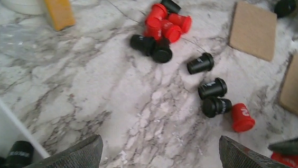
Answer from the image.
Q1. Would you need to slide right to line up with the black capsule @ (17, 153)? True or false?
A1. false

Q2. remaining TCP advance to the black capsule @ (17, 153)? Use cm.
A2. 4.6 centimeters

